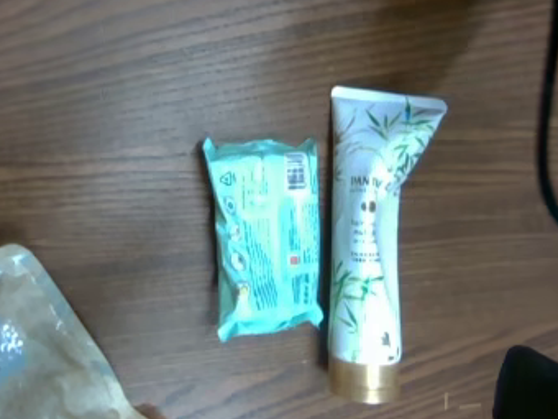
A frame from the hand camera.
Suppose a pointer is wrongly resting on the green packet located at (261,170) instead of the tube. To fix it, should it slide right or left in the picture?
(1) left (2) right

2

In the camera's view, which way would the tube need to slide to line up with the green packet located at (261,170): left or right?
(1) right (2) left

2

